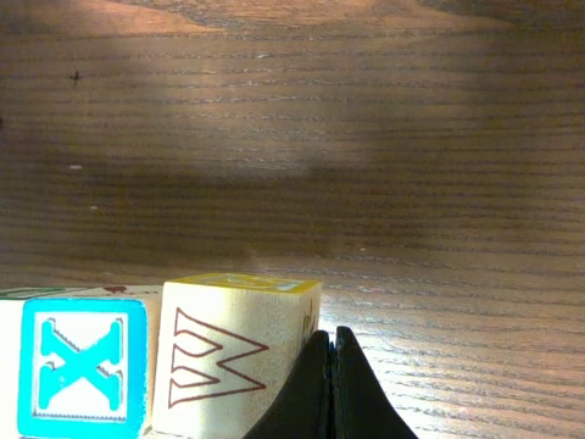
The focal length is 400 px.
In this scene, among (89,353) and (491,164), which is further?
(491,164)

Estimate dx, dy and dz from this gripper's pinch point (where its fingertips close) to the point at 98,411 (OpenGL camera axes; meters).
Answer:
(-0.051, -0.009, 0.002)

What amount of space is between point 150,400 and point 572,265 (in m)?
0.132

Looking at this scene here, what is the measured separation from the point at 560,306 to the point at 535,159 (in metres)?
0.050

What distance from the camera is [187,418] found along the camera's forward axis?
87 millimetres

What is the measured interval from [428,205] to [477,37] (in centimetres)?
6.0

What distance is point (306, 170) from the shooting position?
0.468 ft

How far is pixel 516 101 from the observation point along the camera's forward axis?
0.128 metres

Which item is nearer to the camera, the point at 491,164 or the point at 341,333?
the point at 341,333

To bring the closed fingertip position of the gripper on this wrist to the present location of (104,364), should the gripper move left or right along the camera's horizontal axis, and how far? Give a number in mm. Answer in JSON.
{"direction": "left", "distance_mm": 49}

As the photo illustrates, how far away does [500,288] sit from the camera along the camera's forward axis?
0.130 metres

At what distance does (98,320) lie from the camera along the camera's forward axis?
93 millimetres

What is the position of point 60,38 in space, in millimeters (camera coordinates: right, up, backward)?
(-91, 72, -162)

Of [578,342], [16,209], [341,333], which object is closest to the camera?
[341,333]

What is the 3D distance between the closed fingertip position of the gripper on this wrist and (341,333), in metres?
0.010

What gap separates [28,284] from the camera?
6.59 inches

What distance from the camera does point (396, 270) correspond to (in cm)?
13.7

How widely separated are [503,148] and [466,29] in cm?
4.3

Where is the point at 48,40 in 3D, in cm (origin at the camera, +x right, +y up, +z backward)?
(-9.7, 7.1, -16.3)

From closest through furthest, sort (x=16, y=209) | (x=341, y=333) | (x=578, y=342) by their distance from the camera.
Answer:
(x=341, y=333) → (x=578, y=342) → (x=16, y=209)

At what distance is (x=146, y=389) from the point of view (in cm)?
9.1

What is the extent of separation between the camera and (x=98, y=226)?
0.160 m

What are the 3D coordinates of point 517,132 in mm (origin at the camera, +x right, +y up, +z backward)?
(76, 30, -128)

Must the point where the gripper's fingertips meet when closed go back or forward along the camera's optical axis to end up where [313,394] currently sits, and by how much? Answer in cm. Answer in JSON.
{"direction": "back", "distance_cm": 2.9}

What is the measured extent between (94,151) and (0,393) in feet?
0.301

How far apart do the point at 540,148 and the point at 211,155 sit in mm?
116

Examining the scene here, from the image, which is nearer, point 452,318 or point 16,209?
point 452,318
